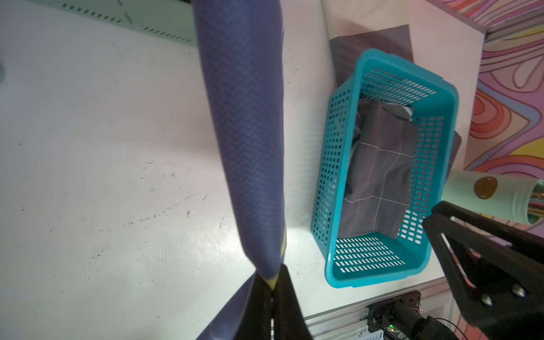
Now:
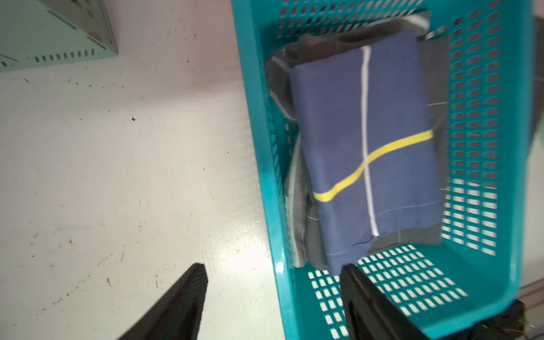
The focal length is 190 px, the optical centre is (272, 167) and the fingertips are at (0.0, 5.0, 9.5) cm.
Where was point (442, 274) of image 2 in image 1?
[393, 253]
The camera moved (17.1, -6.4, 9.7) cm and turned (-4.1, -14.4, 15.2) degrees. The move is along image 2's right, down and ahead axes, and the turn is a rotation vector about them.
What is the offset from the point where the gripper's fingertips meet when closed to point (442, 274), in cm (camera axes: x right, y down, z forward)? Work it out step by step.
In image 1: (393, 253)
Lens distortion: small
With the camera's turn undone = (393, 253) rotated by (4.1, 14.4, -15.2) degrees = (492, 207)
Parallax in y = 207 - 274 = -67 px
Pixels from centre = 207 - 167 = 40 px
Depth = (focal length * move down - pixels from centre * move ahead) / parallax = (190 * (-6.4) - 40 * 9.7) / (-67) = (-1216 - 388) / (-67) = -1604 / (-67) = 23.9 cm
Right of the camera ≈ 21.4 cm
Down from the camera ≈ 12.7 cm
From the fingertips = (right, down, depth) - fingertips = (21.4, 12.7, 23.9) - (0.0, 5.0, 9.5) = (21.4, 7.7, 14.4) cm
Between the fingers? no
